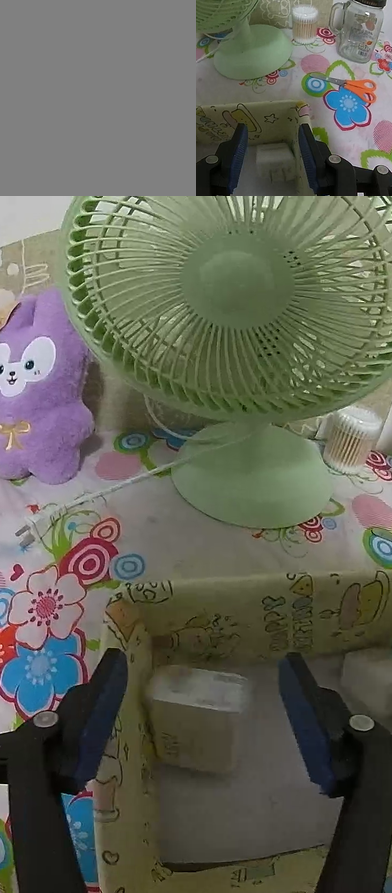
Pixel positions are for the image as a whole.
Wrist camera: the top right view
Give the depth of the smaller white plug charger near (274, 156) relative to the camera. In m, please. 0.182 meters.
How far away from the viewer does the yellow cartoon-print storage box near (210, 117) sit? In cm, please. 15.0 centimeters.
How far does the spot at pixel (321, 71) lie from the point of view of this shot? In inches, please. 11.9 inches.
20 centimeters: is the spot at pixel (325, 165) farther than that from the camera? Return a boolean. False
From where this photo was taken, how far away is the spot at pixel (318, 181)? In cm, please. 7.0 centimeters.
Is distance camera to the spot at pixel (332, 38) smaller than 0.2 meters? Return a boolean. False
